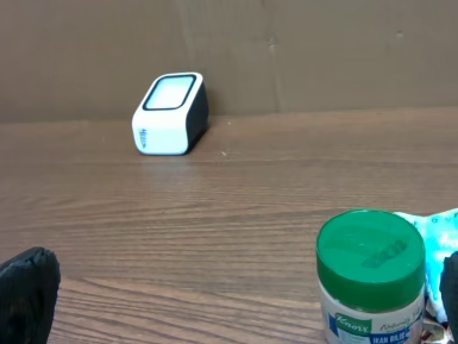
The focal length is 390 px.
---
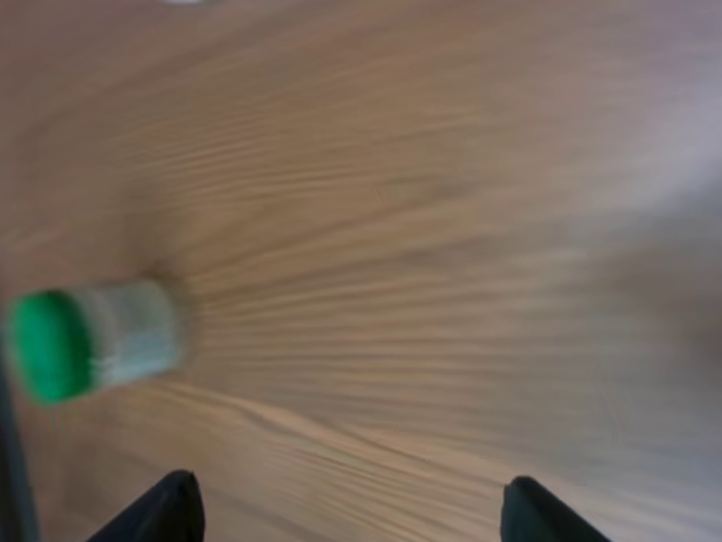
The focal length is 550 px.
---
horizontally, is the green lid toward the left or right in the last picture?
left
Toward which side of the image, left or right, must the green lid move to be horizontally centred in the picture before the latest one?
left
